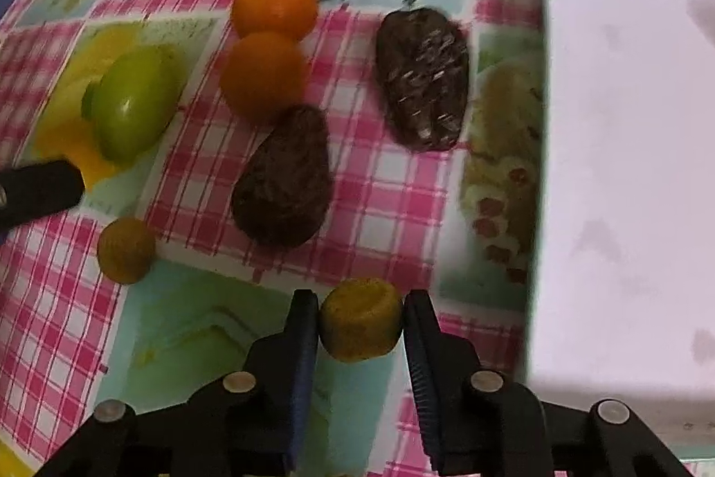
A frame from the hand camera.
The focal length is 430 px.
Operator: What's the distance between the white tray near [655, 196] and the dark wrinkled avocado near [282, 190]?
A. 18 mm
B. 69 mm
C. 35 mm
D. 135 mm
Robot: D
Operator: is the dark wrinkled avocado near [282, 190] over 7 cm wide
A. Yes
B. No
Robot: B
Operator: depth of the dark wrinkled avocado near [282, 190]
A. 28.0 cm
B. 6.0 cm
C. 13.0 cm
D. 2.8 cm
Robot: C
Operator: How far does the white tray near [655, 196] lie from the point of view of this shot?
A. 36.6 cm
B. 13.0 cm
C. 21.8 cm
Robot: B
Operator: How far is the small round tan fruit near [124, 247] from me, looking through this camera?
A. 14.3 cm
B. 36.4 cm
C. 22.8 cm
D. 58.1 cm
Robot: A
